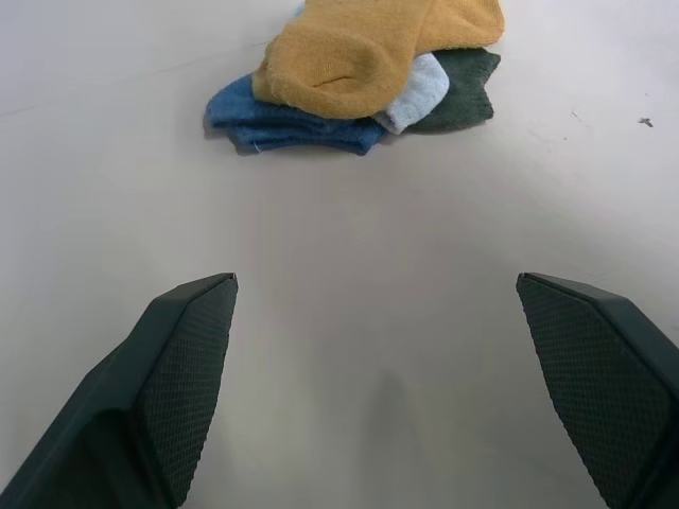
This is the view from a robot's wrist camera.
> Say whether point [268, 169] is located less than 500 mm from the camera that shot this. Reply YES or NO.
YES
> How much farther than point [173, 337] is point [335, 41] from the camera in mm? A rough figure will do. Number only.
146
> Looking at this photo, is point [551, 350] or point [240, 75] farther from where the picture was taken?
point [240, 75]
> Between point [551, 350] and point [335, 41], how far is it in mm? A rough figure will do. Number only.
187
